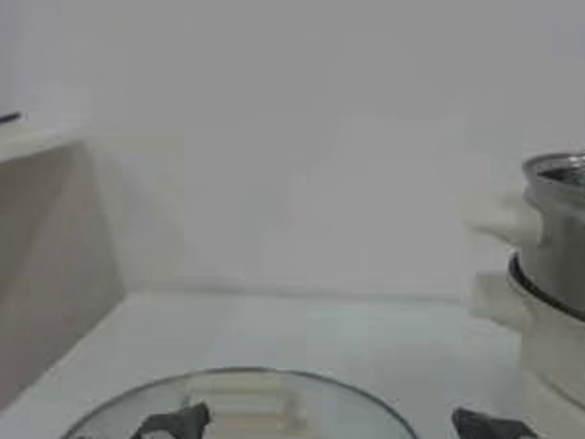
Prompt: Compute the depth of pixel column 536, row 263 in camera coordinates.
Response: roughly 40.3 centimetres

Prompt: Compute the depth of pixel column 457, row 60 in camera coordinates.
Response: roughly 73.0 centimetres

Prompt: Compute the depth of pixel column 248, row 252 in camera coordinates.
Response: roughly 81.2 centimetres

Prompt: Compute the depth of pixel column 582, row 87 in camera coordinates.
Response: roughly 71.4 centimetres

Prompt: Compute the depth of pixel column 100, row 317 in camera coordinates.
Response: roughly 86.5 centimetres

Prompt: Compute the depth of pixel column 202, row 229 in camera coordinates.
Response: roughly 81.7 centimetres

